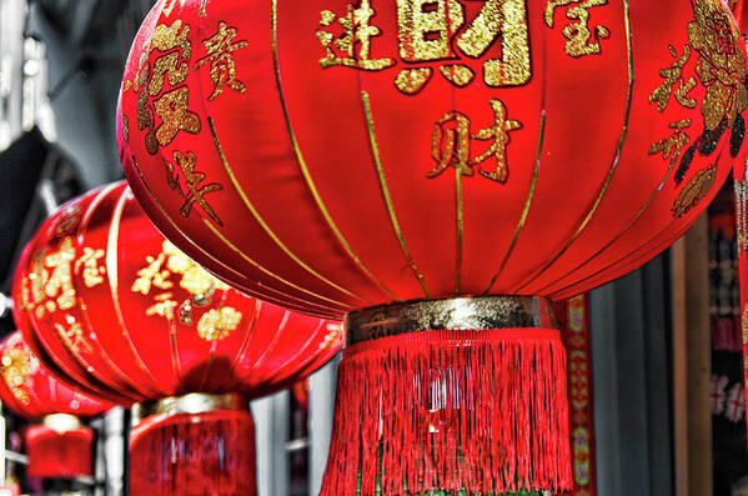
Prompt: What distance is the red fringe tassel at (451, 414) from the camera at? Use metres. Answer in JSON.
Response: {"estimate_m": 1.275}

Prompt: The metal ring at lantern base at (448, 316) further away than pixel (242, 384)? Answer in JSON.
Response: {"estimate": false}

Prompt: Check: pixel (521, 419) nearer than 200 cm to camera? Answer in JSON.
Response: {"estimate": true}

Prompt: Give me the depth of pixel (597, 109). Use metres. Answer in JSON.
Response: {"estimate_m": 1.218}

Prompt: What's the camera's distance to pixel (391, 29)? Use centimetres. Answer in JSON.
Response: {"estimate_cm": 121.9}

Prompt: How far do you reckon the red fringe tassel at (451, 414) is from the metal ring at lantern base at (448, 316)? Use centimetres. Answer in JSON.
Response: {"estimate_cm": 6.7}

